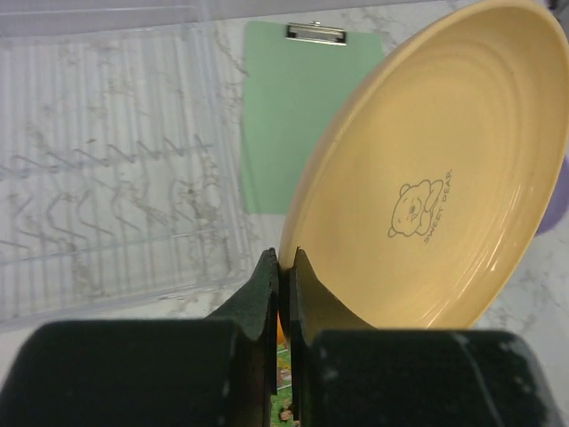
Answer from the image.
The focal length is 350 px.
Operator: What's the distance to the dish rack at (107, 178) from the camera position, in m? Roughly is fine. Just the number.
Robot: 0.44
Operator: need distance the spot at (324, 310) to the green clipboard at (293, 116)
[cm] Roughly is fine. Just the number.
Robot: 45
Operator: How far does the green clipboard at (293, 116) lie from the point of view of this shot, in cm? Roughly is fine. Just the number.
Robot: 50
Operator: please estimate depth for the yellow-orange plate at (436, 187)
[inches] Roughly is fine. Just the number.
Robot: 7
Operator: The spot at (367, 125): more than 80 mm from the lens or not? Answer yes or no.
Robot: yes
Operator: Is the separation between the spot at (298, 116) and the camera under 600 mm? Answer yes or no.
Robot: yes
